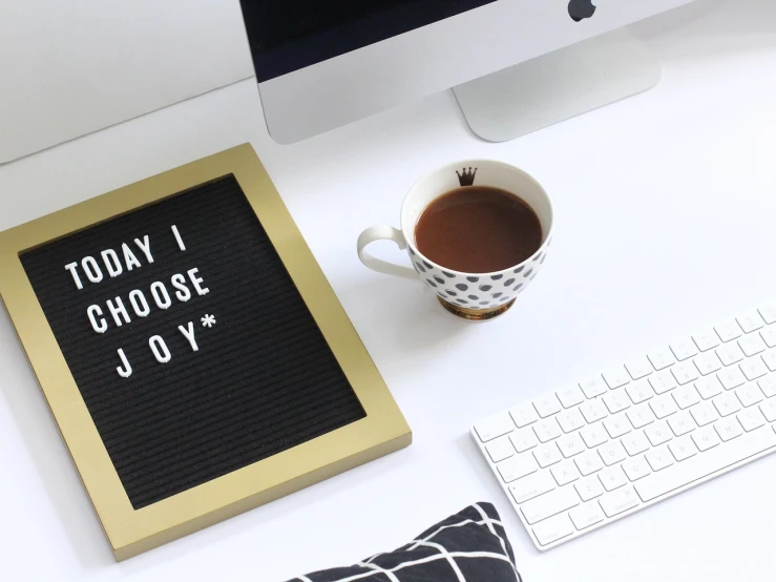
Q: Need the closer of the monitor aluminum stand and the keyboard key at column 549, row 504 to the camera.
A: keyboard key
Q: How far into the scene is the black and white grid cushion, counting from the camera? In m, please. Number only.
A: 0.873
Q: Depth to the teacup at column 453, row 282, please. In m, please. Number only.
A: 0.958
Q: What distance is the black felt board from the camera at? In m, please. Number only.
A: 1.003
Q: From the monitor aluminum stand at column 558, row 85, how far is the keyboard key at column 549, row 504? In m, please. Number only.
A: 0.378
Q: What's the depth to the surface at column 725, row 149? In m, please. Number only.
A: 1.102
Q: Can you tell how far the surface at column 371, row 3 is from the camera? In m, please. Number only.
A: 0.981
